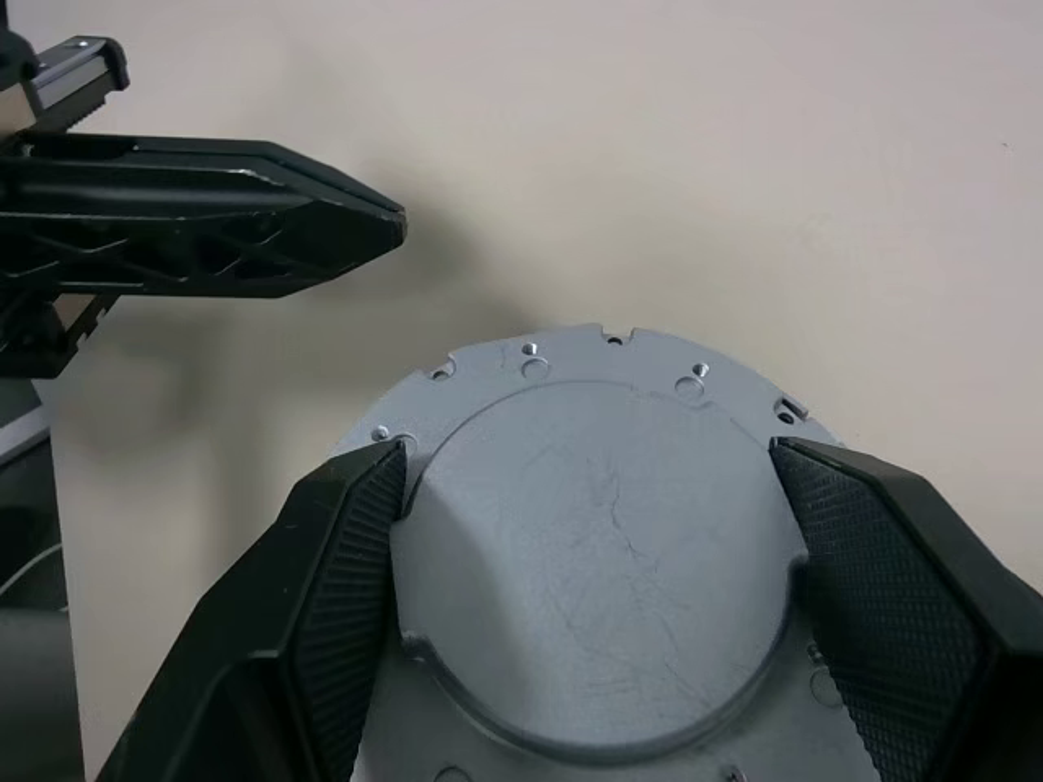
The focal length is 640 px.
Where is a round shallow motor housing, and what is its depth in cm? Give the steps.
Pixel: (595, 544)
Endpoints: (411, 496), (787, 590)
Size in pixels = sqrt((787 - 411)**2 + (590 - 496)**2) = 388 px
True size ~ 5.3 cm
Depth = focal length * true size / size in pixels = 640 * 5.3 / 388 = 8.7 cm
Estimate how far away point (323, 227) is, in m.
0.126
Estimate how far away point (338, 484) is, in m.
0.080
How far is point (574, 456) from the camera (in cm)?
9.7
